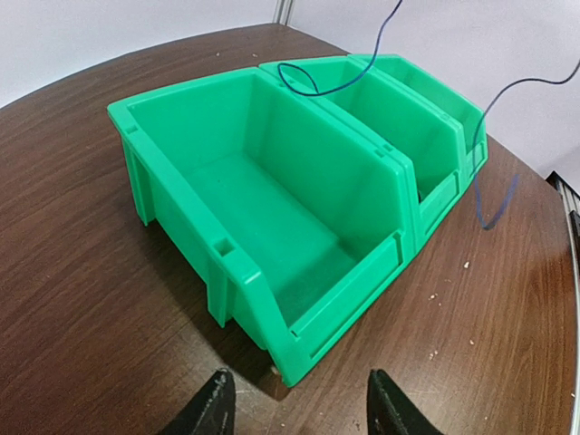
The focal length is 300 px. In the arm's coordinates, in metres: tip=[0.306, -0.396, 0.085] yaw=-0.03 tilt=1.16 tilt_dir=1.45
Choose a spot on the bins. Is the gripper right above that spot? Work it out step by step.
Bins: pixel (353, 195)
Where the gripper would land: (271, 408)
Gap right in the image ≈ 0.040 m
Gap up in the image ≈ 0.125 m
Image right, in the arm's axes = (cos(yaw), sin(yaw)) = (cos(-0.03), sin(-0.03)) = (1.000, -0.030)
Image up, in the arm's axes = (-sin(yaw), cos(yaw)) = (0.030, 1.000)
Move = gap right × image right + gap up × image up = 0.040 × (1.000, -0.030) + 0.125 × (0.030, 1.000) = (0.044, 0.124) m
Goal = tip + move = (0.306, -0.396) + (0.044, 0.124) = (0.350, -0.272) m
Distance to move = √(0.044² + 0.124²) = 0.132 m
Lined up (within 0.02 m)? 0.132 ≥ 0.02, so no
